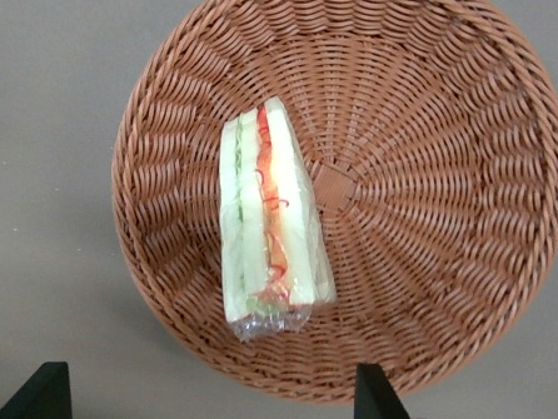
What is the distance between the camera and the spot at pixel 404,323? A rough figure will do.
The camera is 0.36 m from the spot at pixel 404,323.
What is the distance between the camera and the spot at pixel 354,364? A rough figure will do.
The camera is 0.35 m from the spot at pixel 354,364.
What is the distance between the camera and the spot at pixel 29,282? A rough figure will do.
The camera is 0.38 m from the spot at pixel 29,282.
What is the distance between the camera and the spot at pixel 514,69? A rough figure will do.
The camera is 0.30 m from the spot at pixel 514,69.
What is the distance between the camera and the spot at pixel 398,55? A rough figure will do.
The camera is 0.34 m from the spot at pixel 398,55.
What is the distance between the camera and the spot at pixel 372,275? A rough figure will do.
The camera is 0.36 m from the spot at pixel 372,275.
